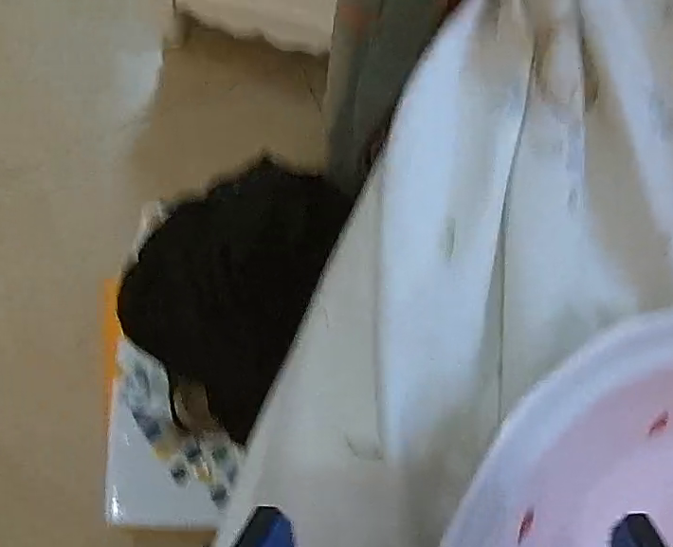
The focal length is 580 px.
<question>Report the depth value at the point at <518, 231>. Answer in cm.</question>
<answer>17.3 cm</answer>
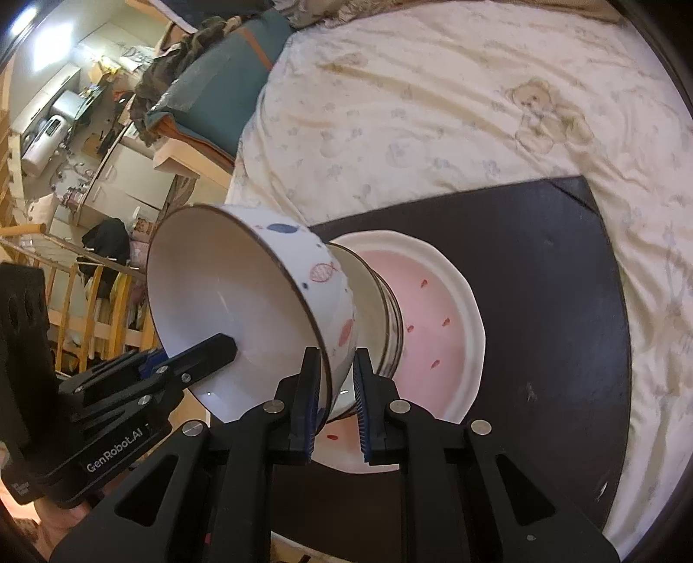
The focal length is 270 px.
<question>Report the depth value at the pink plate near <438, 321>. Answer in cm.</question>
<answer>19.5 cm</answer>
